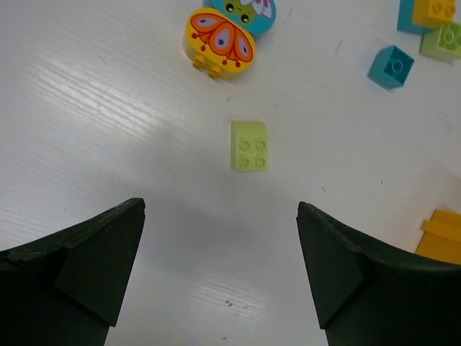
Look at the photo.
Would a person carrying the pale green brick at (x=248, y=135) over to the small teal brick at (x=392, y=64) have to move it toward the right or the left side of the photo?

right

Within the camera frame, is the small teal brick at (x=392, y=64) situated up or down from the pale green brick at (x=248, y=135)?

up

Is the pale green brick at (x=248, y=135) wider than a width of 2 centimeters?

yep

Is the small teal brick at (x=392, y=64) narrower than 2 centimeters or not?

nope

